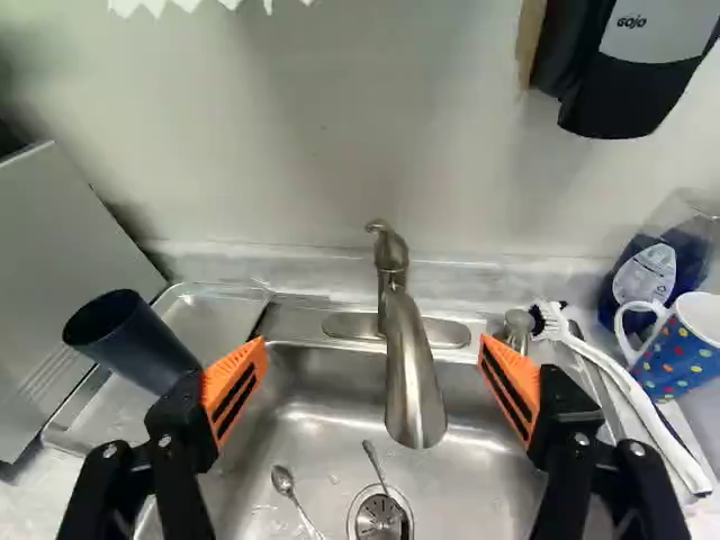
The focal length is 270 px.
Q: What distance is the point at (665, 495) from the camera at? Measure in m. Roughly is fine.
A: Estimated at 0.08 m.
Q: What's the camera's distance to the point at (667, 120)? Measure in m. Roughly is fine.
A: Depth: 0.29 m.
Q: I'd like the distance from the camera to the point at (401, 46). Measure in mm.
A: 293 mm from the camera.
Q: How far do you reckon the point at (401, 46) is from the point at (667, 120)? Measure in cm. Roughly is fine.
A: Roughly 32 cm.
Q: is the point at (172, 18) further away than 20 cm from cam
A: Yes
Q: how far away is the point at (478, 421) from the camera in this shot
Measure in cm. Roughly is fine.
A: Depth: 52 cm.
